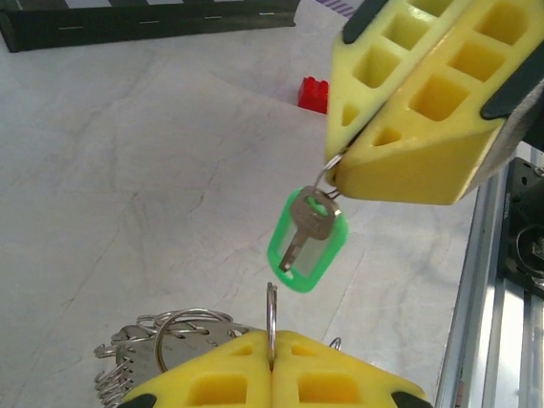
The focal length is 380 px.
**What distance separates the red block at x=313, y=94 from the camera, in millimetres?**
421 mm

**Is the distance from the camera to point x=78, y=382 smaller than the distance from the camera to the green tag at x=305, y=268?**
nope

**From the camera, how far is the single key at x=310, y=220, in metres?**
0.106 m

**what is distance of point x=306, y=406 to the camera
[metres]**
0.060 m

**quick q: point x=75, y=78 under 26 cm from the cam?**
nope

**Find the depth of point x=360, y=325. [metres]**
0.291 m

